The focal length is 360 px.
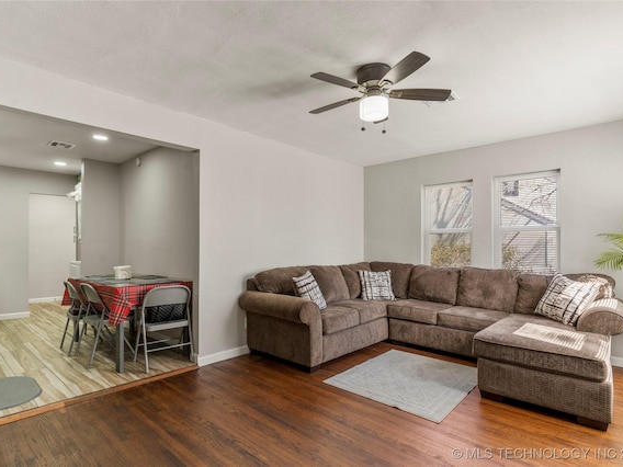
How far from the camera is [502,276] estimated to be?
424 centimetres

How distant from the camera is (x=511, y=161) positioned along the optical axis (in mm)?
4502

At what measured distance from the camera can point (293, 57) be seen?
244 centimetres

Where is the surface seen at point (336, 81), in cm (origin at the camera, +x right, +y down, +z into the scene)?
(16, -101, 238)

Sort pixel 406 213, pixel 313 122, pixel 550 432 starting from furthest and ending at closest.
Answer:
pixel 406 213 > pixel 313 122 > pixel 550 432

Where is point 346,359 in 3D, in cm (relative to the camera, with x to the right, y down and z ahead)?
(37, 134, 382)

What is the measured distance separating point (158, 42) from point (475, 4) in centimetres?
186

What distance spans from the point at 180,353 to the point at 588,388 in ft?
12.1

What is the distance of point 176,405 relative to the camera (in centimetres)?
270

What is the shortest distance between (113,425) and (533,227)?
15.6ft

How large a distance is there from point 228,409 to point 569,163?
14.3 ft

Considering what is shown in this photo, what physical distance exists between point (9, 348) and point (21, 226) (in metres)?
2.70

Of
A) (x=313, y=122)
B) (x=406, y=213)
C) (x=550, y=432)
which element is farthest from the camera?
(x=406, y=213)

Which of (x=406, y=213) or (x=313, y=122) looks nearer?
(x=313, y=122)

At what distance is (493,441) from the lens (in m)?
2.27

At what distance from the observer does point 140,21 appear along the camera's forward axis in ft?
6.58

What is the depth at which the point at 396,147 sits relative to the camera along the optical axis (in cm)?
480

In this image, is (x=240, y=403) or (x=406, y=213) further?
(x=406, y=213)

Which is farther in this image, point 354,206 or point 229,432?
point 354,206

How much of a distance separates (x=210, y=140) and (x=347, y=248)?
279 centimetres

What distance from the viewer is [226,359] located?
3.79 m

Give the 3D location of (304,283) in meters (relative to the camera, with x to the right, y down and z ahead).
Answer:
(-0.08, 0.55, 3.95)

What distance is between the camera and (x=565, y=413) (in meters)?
2.64
